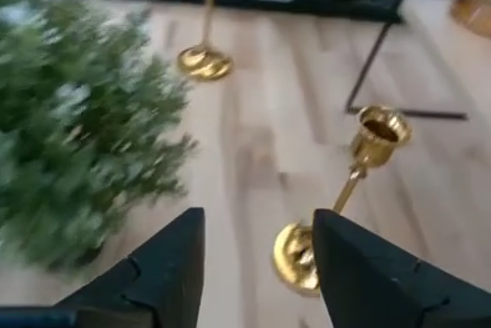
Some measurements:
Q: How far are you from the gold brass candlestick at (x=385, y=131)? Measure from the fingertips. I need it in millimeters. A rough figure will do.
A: 155mm
